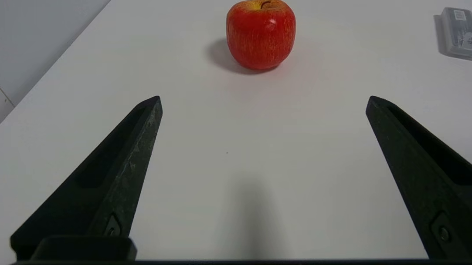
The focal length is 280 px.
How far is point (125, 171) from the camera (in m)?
0.082
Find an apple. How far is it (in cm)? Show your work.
Position in the image: (259, 18)
Endpoints: (226, 33), (295, 33)
Size in the image = 295 - 226 = 69 px
Physical size ≈ 8.1 cm
Distance = focal length * physical size / size in the image = 280 * 8.1 / 69 = 32.9 cm
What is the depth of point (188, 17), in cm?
45.7
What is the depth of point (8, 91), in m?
0.340
